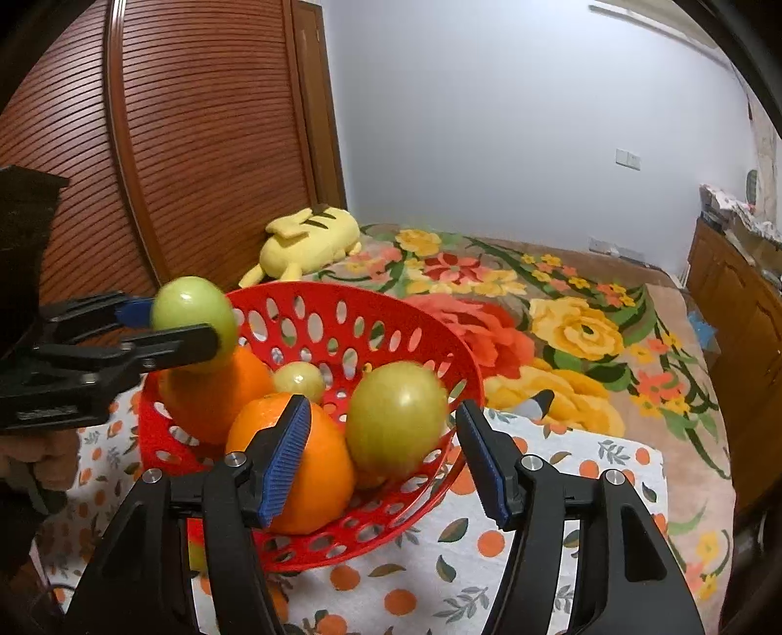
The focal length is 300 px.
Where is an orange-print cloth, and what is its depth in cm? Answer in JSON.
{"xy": [435, 578], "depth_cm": 14.8}
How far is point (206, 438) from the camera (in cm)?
17.3
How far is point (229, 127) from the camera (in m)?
0.712
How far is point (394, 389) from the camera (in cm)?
15.3
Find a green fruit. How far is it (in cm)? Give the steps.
Position in the image: (397, 413)
Edges: (348, 410), (444, 428)
Size in pixels = √((444 - 348)² + (428 - 410)²) = 98 px
True size ≈ 5.3 cm
Depth = focal length × true size / size in pixels = 300 × 5.3 / 98 = 16.2 cm
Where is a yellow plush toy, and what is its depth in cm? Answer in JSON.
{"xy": [316, 237], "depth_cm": 96.8}
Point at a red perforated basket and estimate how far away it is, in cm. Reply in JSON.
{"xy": [335, 327], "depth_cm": 28.0}
